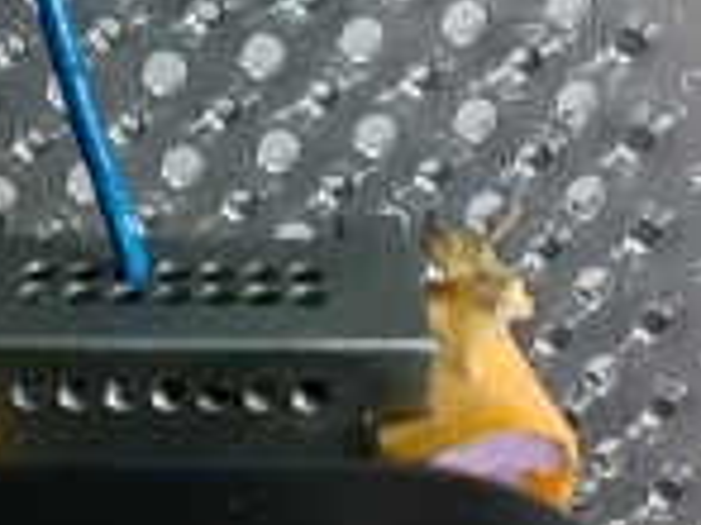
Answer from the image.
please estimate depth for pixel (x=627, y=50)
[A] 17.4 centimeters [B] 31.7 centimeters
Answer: B
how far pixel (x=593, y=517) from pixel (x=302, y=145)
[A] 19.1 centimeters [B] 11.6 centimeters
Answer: B
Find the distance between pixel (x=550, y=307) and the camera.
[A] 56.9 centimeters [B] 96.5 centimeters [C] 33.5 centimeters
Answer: C
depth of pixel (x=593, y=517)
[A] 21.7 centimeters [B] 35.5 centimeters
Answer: B
